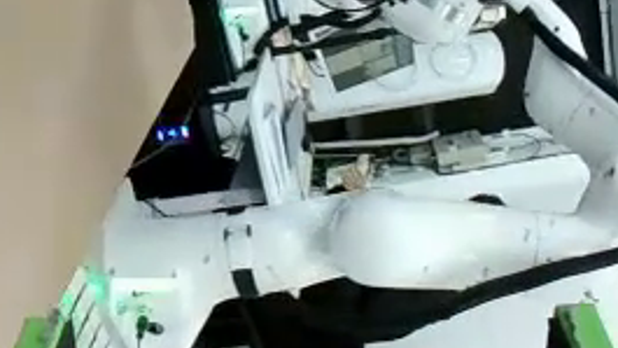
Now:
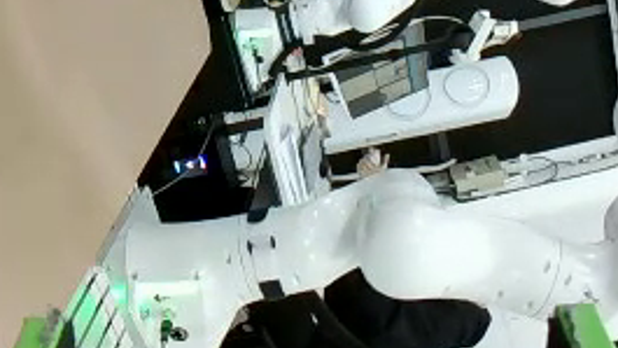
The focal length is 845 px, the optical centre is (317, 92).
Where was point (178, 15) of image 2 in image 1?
[161, 21]
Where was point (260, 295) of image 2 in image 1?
[234, 292]
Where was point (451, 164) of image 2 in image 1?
[434, 137]
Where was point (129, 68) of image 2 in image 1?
[110, 80]
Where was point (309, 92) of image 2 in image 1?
[293, 65]
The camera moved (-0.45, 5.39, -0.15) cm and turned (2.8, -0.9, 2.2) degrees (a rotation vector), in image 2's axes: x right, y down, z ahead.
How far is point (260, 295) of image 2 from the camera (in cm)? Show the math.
Match in image 1: (234, 292)
Lens distortion: small
Without the rotation = (234, 292) rotated by (-2.8, 0.9, -2.2) degrees = (255, 339)
Disparity in y = 339 - 295 = 44 px
Pixels from centre = 339 - 92 = 247 px
Depth = (focal length * move down - pixels from centre * move ahead) / disparity = (845 * 5.39 - 247 * (-0.15)) / 44 = (4554.55 - (-37.05)) / 44 = 4591.6 / 44 = 104.4 cm
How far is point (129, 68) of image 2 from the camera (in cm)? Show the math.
Match in image 1: (110, 80)
Lens distortion: small
Without the rotation = (110, 80) rotated by (-2.8, 0.9, -2.2) degrees = (124, 129)
Disparity in y = 129 - 68 = 61 px
Pixels from centre = 129 - 92 = 37 px
Depth = (focal length * move down - pixels from centre * move ahead) / disparity = (845 * 5.39 - 37 * (-0.15)) / 61 = (4554.55 - (-5.55)) / 61 = 4560.1 / 61 = 74.8 cm
